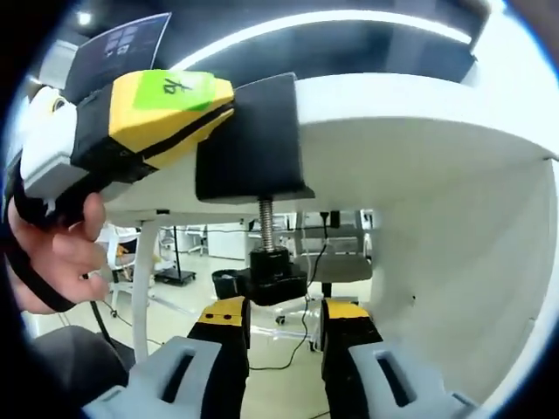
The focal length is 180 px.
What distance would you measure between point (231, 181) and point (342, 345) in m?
0.082

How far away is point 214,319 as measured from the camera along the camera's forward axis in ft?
0.237

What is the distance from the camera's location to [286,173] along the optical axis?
0.217 ft

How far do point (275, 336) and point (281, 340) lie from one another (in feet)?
0.156

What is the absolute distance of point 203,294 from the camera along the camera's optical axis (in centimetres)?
124.5

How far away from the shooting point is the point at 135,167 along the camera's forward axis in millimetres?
64

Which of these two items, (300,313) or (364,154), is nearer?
(364,154)

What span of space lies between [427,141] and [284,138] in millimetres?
77

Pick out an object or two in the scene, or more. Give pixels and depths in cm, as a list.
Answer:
- black clamp fixture [253, 140]: 6.9 cm
- black knob [276, 279]: 8.2 cm
- white desk [419, 113]: 5.4 cm

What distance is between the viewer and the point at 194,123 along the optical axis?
0.062 meters

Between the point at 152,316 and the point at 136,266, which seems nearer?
the point at 136,266

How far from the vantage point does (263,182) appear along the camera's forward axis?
6.9 cm

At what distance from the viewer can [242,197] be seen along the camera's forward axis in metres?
0.076

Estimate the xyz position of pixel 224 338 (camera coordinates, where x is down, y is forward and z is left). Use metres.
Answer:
(0.055, 0.061, 0.026)

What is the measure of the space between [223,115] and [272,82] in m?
0.026

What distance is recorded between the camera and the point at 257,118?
68 mm

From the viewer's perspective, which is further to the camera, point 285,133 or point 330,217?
point 330,217

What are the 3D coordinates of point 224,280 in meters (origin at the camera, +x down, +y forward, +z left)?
(0.448, 1.054, 0.392)
